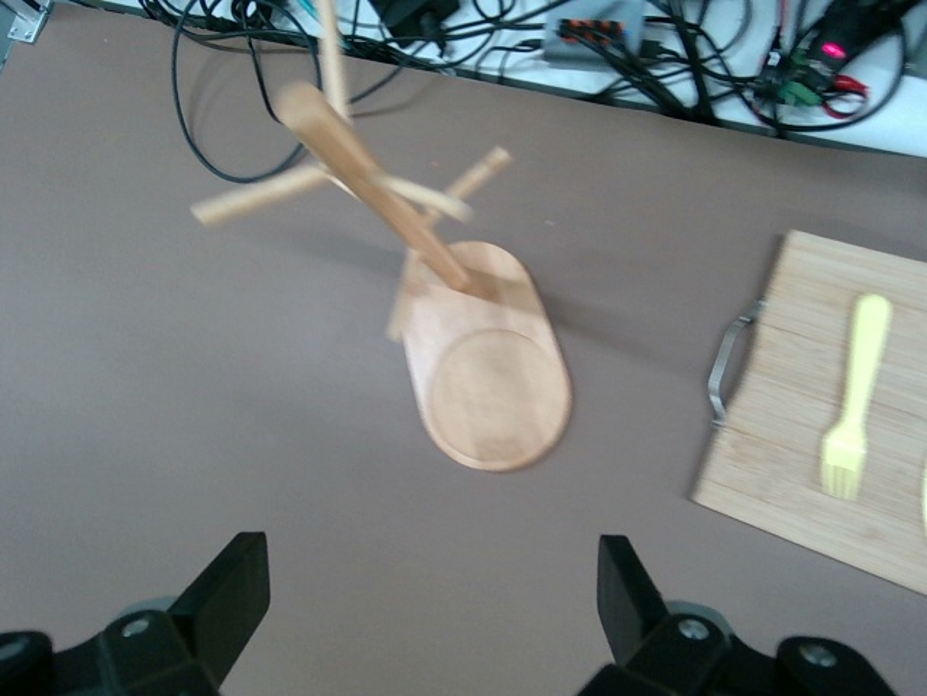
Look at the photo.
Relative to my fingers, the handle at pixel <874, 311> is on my right.
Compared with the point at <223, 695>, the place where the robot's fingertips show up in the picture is higher.
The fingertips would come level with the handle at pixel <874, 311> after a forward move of 28 centimeters.
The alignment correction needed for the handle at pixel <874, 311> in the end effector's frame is 33 centimeters to the right and 7 centimeters up.
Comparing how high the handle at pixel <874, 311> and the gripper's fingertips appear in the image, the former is higher.
